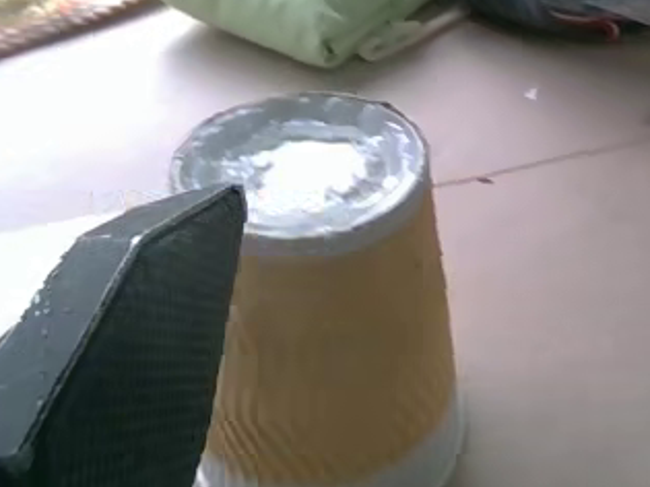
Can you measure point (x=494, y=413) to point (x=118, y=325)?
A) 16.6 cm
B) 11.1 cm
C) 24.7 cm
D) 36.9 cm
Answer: A
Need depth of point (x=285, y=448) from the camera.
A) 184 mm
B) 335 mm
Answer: A
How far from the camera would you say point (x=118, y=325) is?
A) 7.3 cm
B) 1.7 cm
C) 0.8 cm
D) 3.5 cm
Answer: A
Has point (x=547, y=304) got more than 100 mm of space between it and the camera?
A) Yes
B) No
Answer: A
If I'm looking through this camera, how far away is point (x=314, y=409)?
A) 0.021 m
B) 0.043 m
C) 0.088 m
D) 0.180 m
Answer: D
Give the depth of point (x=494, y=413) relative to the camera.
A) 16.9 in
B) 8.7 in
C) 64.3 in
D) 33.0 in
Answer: B
